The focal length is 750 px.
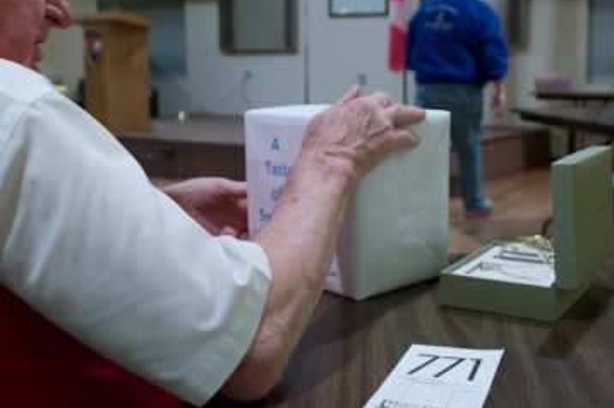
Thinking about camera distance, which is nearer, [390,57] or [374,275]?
[374,275]

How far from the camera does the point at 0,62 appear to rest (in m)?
0.64

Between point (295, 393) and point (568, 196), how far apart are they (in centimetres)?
37

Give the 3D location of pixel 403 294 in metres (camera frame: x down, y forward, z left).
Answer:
(0.12, 1.02, -0.13)

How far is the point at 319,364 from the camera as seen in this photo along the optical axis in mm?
798

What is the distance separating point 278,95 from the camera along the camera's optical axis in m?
8.03

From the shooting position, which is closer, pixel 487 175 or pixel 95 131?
pixel 95 131

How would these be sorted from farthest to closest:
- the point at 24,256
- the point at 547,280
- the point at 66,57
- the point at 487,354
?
the point at 66,57 → the point at 547,280 → the point at 487,354 → the point at 24,256

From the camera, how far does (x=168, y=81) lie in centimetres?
884

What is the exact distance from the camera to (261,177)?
40.0 inches

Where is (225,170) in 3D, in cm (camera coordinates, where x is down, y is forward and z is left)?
(-26, 575, 61)

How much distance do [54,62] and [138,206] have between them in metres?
9.78

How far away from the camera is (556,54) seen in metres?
6.41

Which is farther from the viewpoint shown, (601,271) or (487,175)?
(487,175)

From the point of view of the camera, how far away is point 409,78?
7089mm

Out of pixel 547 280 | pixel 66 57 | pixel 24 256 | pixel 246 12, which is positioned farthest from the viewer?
pixel 66 57

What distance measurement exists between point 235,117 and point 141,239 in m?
7.64

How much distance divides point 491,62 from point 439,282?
10.6ft

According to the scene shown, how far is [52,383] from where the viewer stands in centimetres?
71

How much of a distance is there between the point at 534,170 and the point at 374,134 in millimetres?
5604

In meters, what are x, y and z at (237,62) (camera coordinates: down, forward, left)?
(-1.56, 8.26, 0.76)

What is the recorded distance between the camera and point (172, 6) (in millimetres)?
8629

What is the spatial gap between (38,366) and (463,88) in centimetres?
365
